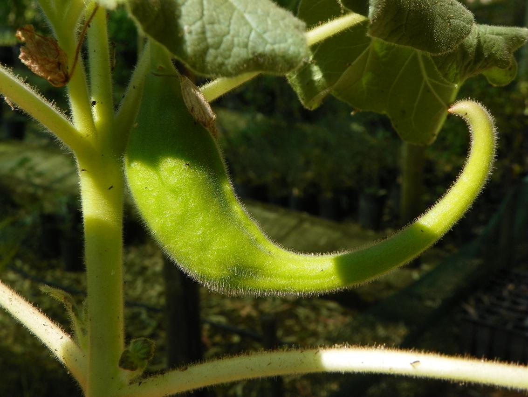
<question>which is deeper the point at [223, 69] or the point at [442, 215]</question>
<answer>the point at [442, 215]</answer>
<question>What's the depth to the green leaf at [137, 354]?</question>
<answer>265 millimeters</answer>
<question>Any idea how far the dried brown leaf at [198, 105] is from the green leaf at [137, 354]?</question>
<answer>77 millimeters</answer>
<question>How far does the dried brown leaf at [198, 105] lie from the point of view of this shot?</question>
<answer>261 millimeters</answer>
